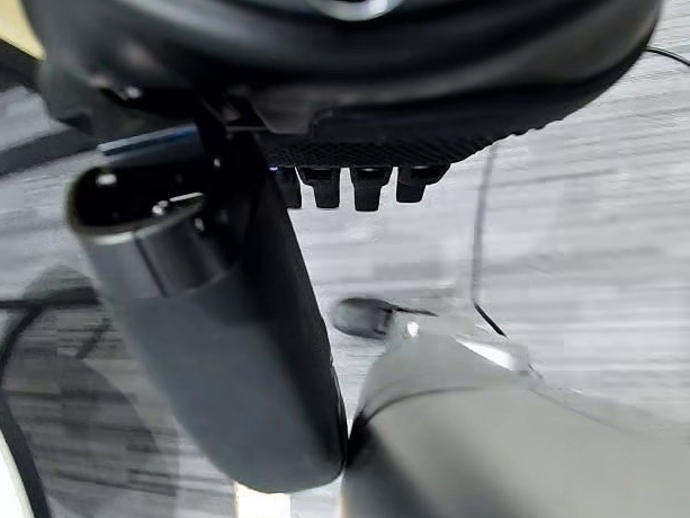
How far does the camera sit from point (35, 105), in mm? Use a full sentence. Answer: From the lens, point (35, 105) is about 940 millimeters away.
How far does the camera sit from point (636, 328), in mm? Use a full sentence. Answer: From the lens, point (636, 328) is about 543 millimeters away.
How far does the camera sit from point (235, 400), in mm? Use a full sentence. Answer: From the lens, point (235, 400) is about 68 millimeters away.
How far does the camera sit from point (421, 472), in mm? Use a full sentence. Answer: From the lens, point (421, 472) is about 84 millimeters away.
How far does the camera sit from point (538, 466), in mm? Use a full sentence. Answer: From the lens, point (538, 466) is about 59 millimeters away.
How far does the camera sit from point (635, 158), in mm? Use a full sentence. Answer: From the lens, point (635, 158) is about 564 millimeters away.
